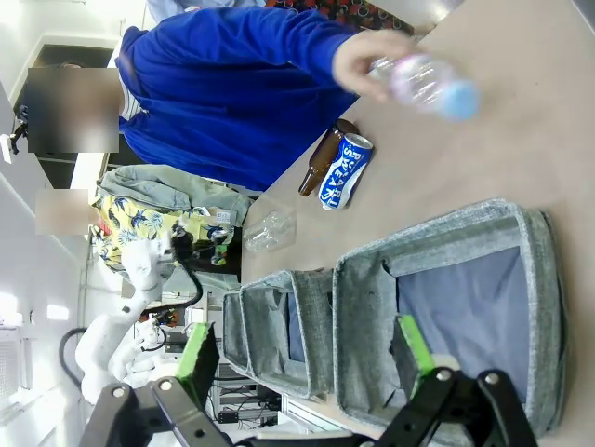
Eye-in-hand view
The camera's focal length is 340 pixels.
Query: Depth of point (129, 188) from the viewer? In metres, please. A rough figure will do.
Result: Somewhere near 1.21 m.
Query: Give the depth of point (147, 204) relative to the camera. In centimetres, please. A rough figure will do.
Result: It's roughly 120 cm from the lens.
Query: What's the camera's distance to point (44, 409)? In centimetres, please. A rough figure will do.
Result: The camera is 239 cm from point (44, 409).
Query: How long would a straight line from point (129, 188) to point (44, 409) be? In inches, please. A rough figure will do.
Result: Around 120 in, point to point.
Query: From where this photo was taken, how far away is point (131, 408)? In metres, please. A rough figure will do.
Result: Roughly 0.09 m.
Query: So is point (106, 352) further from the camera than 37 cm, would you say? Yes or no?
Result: Yes.
